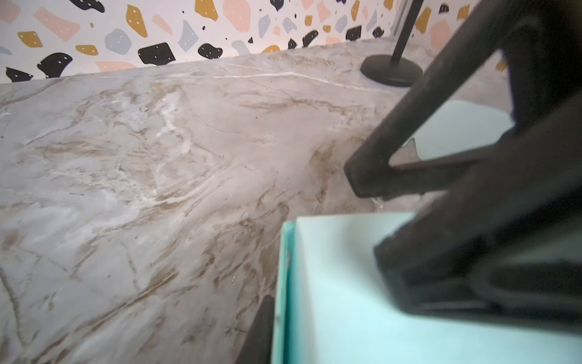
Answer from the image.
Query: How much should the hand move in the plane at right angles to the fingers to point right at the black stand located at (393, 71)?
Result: Right by 7.8 in, then up by 4.1 in.
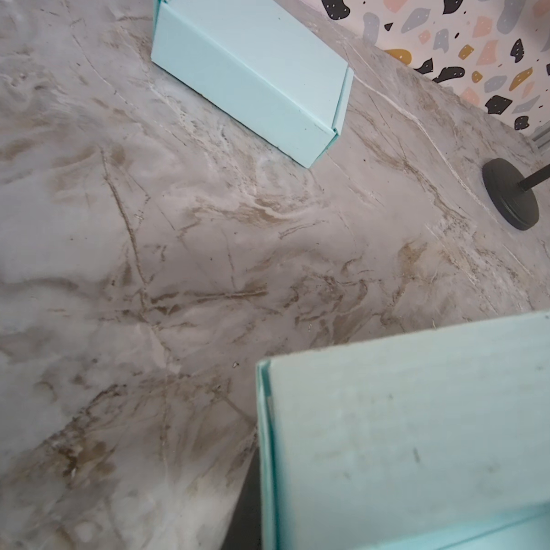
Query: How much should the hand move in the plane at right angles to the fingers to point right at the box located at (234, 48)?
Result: Left by 1.1 in, then up by 5.3 in.
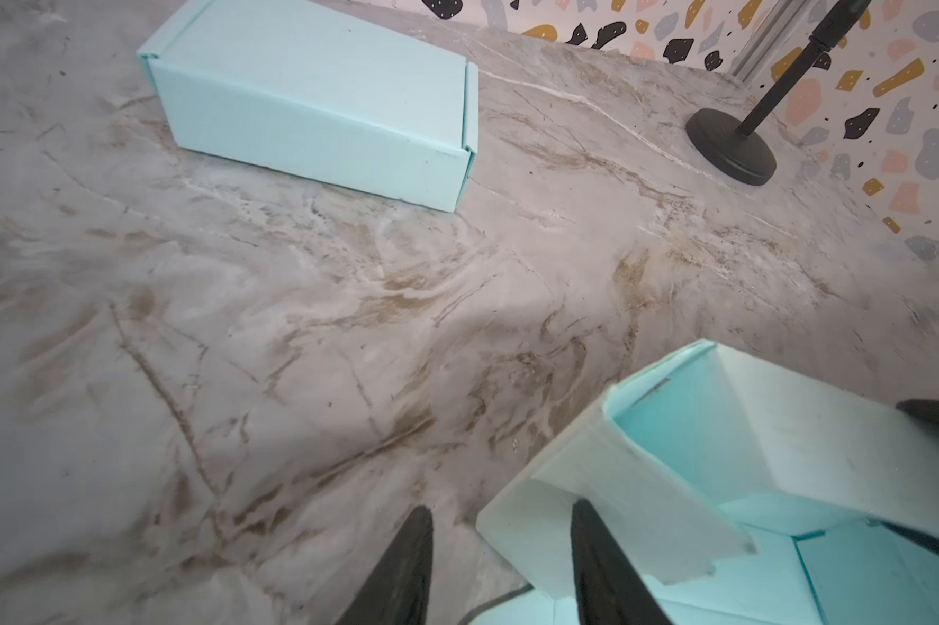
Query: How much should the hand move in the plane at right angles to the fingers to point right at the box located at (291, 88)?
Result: Left by 4.0 in, then up by 4.2 in.
